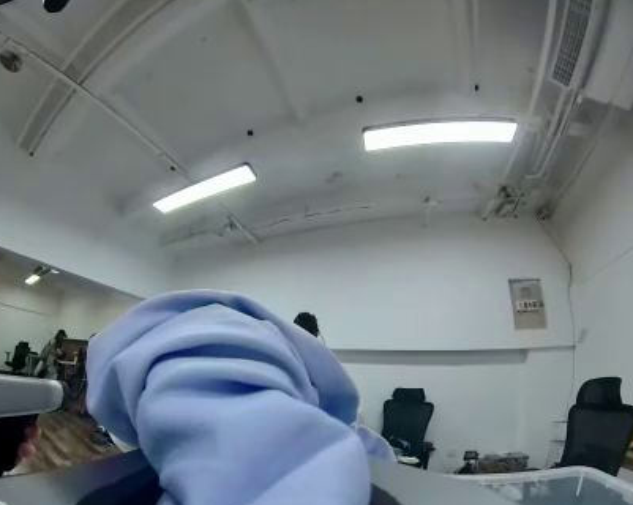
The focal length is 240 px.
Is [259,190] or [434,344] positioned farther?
[259,190]

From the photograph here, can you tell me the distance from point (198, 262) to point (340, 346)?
266.6 centimetres

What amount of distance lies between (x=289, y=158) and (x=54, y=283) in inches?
271.30

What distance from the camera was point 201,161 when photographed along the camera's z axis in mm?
2581

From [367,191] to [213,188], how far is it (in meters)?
1.76

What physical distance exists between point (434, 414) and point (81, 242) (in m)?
4.80

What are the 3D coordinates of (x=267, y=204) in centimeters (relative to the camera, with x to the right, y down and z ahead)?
(-64.2, -67.2, 330.3)

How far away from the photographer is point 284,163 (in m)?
2.74

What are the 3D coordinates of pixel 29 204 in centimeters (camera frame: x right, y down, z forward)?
(-321.2, -88.1, 159.2)

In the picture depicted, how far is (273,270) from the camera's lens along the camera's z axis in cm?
332.0

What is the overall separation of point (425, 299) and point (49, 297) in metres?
8.21

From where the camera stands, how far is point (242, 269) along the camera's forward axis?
3.45m

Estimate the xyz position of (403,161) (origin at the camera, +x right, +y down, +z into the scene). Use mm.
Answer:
(976, -1011, 2776)

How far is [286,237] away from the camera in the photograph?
3515 mm

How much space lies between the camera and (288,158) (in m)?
2.69

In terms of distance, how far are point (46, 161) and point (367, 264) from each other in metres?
4.29

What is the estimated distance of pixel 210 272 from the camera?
355.8 centimetres

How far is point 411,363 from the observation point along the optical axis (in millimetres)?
2512

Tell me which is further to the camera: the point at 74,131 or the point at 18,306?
the point at 18,306

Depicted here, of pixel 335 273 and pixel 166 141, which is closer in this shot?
pixel 166 141

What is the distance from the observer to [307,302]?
3033mm
